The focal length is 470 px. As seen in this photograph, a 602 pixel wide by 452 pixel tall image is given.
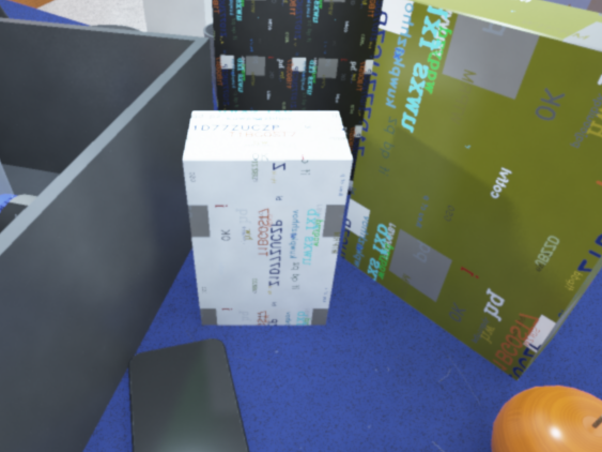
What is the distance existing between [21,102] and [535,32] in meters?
0.458

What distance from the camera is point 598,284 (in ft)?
1.461

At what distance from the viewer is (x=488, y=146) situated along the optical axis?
0.297 m

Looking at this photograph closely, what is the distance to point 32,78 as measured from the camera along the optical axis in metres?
0.441

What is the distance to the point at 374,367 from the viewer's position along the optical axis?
1.183 feet

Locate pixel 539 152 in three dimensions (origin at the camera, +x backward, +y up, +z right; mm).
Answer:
(-278, 41, 131)

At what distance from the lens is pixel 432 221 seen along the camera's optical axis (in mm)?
352

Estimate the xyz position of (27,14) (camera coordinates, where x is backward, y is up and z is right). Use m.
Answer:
(-0.936, 0.444, -0.573)

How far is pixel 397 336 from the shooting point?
15.12 inches

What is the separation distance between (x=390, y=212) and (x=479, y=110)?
0.360 feet

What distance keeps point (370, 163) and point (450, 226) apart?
0.076 meters

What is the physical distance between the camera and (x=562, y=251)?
0.962ft

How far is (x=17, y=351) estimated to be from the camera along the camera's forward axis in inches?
8.33

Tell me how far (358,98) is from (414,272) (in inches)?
6.76
